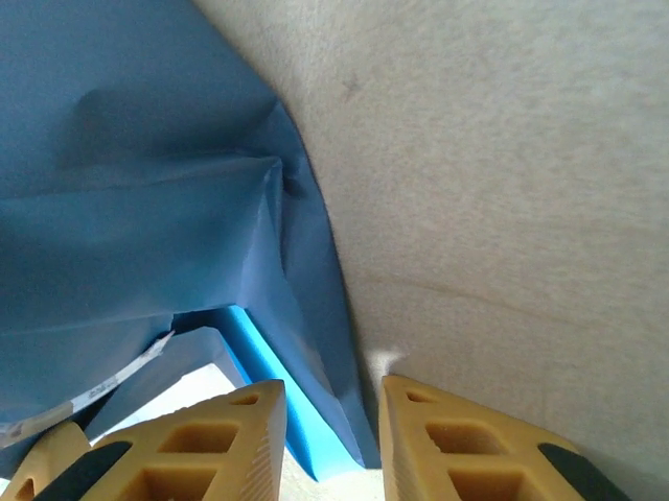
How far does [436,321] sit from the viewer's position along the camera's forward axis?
73 millimetres

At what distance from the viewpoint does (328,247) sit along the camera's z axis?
84 mm

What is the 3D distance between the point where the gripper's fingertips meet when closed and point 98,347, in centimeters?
6.2

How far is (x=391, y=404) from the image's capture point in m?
0.08

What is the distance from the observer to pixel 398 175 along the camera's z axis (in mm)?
64

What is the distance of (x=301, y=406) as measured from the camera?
0.12 meters

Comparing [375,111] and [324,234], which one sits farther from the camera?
[324,234]

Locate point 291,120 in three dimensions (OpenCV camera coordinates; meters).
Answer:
(-0.008, -0.024, 0.077)

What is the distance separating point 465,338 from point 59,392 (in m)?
0.10

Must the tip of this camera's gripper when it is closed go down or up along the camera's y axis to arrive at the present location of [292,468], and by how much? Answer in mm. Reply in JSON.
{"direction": "down", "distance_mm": 59}

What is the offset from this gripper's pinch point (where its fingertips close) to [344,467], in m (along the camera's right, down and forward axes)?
(0.003, 0.035, 0.034)

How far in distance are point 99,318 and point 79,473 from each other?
0.03m

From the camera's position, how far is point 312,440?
0.432 feet

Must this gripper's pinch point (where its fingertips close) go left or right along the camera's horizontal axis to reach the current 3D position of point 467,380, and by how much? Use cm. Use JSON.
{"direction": "right", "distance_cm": 2.4}

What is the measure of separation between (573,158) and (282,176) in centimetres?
5.2

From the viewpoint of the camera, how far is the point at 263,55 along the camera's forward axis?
0.07 meters

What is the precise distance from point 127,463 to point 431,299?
0.175ft

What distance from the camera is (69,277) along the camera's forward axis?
7.1 centimetres

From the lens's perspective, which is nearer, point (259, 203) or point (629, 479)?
point (629, 479)

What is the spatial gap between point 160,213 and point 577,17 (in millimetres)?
68

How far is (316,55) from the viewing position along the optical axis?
0.216 feet

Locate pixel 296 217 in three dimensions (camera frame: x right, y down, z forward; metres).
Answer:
(-0.007, -0.006, 0.083)

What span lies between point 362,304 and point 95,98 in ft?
0.20

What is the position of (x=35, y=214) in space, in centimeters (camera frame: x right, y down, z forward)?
(-4.6, -0.5, 6.3)
